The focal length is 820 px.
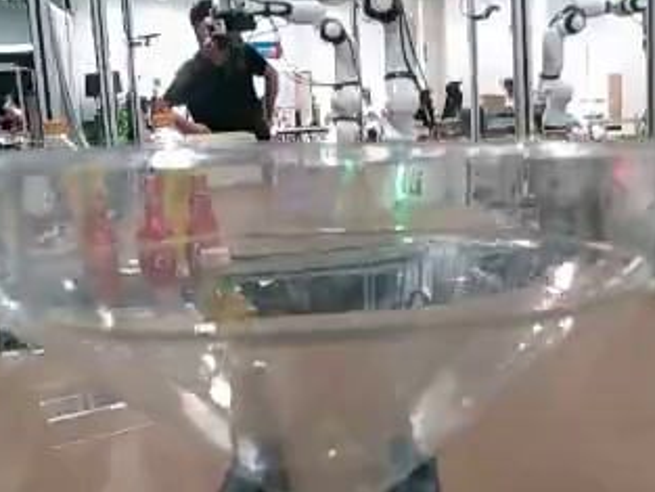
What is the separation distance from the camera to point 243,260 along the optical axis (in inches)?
3.95

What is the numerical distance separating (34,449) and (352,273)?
95.3 cm

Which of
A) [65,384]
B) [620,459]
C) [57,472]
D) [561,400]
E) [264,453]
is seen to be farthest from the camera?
[65,384]

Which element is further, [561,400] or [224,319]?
[561,400]

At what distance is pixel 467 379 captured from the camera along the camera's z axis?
11.0cm

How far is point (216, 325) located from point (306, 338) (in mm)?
11

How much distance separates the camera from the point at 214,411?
4.44 inches

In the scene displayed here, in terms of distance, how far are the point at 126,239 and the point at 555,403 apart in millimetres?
931

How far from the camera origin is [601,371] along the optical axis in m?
1.05

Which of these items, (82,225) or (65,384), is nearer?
(82,225)

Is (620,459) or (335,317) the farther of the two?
(620,459)

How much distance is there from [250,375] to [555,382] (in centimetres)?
98.8

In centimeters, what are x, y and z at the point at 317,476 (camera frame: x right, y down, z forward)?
(-0.1, 3.4, 12.2)

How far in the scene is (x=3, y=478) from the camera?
89.3 cm

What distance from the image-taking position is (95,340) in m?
0.11

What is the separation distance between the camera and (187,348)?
0.342 ft

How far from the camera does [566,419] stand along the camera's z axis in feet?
3.00

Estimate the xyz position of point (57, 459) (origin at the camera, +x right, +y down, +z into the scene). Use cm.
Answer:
(-29.8, 23.7, 92.9)

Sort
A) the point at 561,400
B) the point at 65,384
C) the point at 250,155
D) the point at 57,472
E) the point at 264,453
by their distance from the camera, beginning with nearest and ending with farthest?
1. the point at 250,155
2. the point at 264,453
3. the point at 57,472
4. the point at 561,400
5. the point at 65,384

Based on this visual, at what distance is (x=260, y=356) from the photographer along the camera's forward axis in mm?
104

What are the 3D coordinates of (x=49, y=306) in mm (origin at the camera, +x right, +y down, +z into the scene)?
(-36, 8, 107)

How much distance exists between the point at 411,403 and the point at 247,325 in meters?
0.03
